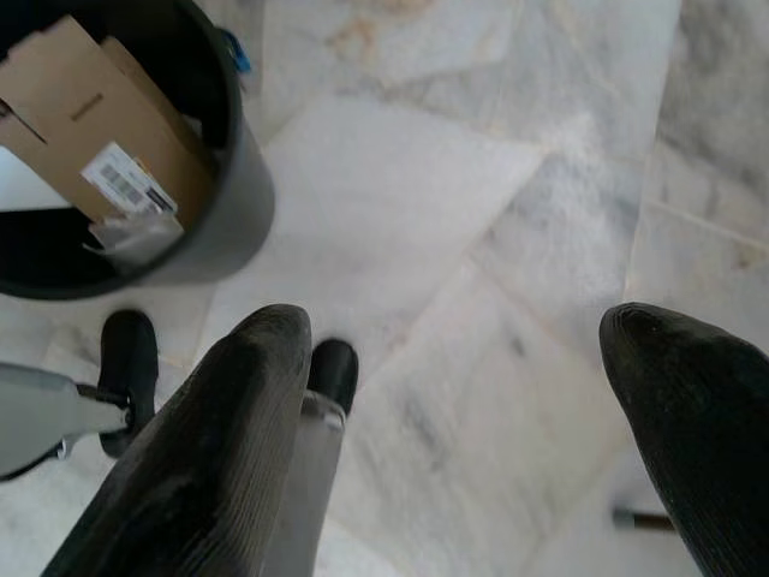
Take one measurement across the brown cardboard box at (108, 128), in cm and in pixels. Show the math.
True size: about 15.1 cm
Edges: (58, 190), (149, 79)
Size in pixels = sqrt((149 - 58)^2 + (190 - 79)^2) = 144 px
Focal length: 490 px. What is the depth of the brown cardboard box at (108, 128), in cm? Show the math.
Distance = focal length * true size / size in pixels = 490 * 15.1 / 144 = 51.4 cm
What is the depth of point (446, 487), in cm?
66.3
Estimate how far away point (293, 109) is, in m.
0.69
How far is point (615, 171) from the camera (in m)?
0.69
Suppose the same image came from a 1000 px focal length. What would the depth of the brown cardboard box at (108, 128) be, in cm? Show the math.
Distance = focal length * true size / size in pixels = 1000 * 15.1 / 144 = 104.9 cm
